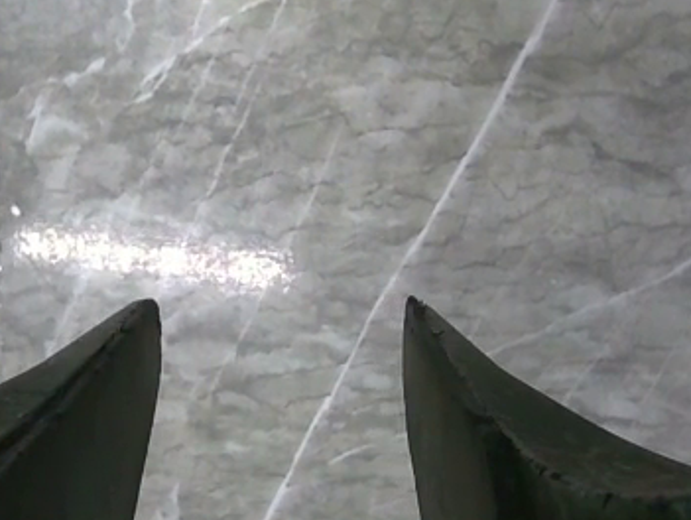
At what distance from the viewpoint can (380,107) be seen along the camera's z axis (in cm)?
26.3

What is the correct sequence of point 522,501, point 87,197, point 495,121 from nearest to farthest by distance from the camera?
point 522,501
point 495,121
point 87,197

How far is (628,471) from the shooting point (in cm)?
7.4

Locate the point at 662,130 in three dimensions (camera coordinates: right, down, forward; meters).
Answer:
(0.103, -0.042, 0.254)

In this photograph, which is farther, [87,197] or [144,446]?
[87,197]

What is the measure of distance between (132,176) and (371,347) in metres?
0.107

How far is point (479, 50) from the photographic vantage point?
10.00 inches

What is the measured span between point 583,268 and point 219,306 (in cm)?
13.1

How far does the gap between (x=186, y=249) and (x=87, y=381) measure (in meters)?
0.184

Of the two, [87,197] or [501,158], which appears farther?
[87,197]

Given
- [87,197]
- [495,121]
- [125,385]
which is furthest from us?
[87,197]

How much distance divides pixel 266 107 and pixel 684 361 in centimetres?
16.9

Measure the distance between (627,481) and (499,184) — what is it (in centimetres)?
20.3

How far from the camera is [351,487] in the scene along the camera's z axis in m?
0.303

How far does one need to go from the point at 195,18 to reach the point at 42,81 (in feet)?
0.206

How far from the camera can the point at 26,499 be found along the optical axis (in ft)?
0.266

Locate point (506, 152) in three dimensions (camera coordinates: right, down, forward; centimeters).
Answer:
(5.4, -3.6, 26.2)

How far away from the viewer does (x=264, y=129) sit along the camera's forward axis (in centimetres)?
26.9

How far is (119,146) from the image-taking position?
0.277m

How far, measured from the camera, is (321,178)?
0.272 metres

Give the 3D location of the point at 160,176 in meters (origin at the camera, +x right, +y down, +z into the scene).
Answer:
(-0.068, -0.031, 0.278)

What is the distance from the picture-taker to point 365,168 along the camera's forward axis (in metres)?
0.269
